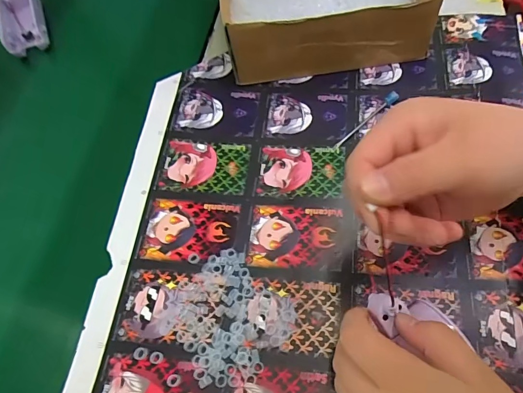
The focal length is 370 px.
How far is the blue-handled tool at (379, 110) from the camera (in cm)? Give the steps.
Opposite edges: (334, 147), (398, 94)
Real size parallel to the image plane ≈ 8.2 cm
Apparent size = √((398 − 334)² + (147 − 94)²) = 83 px
Distance = focal length × real size ÷ apparent size = 370 × 8.2 ÷ 83 = 36.6 cm
